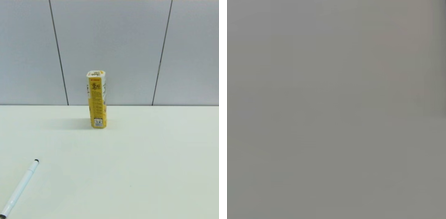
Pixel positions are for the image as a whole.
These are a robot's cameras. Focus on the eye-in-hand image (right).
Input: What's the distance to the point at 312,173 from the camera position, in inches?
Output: approximately 8.3 in
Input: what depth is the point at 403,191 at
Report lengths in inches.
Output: approximately 8.2 in
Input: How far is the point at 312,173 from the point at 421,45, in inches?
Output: approximately 4.4 in
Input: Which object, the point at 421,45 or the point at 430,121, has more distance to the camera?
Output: the point at 421,45
